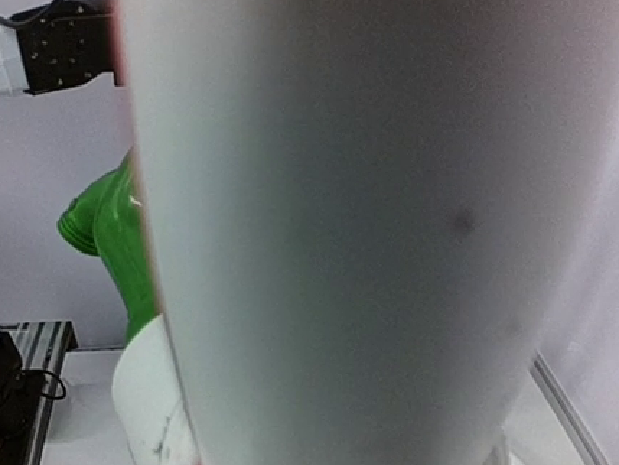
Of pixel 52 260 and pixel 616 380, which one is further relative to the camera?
pixel 52 260

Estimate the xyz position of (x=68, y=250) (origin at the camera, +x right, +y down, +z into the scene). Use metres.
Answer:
(-0.341, 0.020, 0.650)

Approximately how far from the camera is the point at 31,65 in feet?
0.907

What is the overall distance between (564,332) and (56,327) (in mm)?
794

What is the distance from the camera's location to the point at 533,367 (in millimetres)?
714

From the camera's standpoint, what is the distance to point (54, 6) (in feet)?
0.859

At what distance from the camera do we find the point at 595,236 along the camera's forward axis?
616 millimetres

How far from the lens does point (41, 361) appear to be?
2.125 ft

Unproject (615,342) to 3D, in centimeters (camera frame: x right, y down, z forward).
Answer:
(40.9, 14.0, 56.7)

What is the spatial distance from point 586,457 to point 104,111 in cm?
77.4

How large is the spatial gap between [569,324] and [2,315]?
89.9 centimetres

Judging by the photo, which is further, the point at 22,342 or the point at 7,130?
the point at 22,342

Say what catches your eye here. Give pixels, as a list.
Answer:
- pipe (345, 189)

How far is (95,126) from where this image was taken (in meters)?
0.567

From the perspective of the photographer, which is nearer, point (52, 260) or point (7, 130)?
point (7, 130)

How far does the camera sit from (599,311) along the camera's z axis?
1.988 feet

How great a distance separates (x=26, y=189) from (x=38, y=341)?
0.244 meters

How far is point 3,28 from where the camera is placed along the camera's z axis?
26.6 cm
